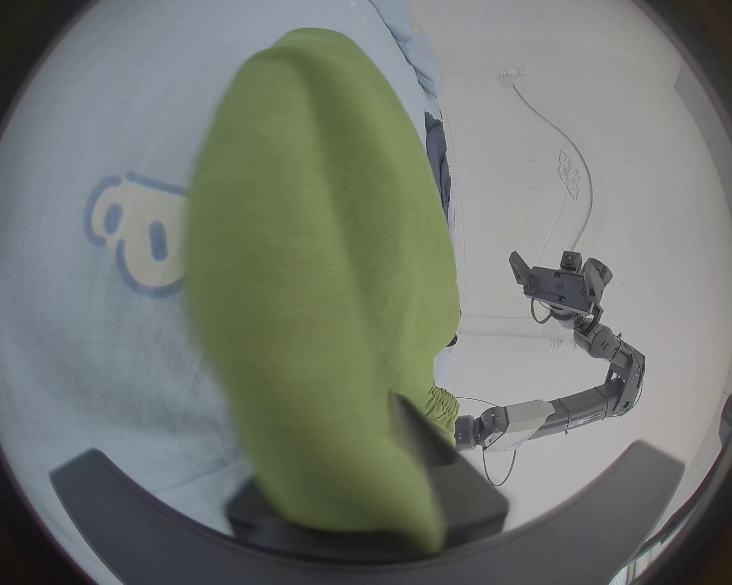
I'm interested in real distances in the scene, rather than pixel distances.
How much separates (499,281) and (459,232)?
10.24 inches

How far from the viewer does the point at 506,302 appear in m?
0.687

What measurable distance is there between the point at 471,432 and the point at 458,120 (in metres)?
1.231

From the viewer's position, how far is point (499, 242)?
2.265ft

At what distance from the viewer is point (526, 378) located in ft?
2.117

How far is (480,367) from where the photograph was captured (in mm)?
734

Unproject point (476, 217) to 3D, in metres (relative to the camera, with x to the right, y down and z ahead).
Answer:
(0.465, -0.318, 0.733)

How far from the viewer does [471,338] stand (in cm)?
75.7

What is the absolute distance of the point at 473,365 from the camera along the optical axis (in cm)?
74.8

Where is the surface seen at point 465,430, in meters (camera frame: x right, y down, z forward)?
(0.215, 0.295, 0.343)

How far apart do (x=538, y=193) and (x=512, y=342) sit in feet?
2.031

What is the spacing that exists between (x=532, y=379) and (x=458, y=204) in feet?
2.674

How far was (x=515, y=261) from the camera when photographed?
23.2 centimetres

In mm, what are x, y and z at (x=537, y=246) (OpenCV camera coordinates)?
(672, -180, 610)

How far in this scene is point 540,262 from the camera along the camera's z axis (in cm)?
61.4

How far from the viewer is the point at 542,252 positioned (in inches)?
23.65

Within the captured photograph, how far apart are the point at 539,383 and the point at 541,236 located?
0.606m

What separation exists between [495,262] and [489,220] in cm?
17.9
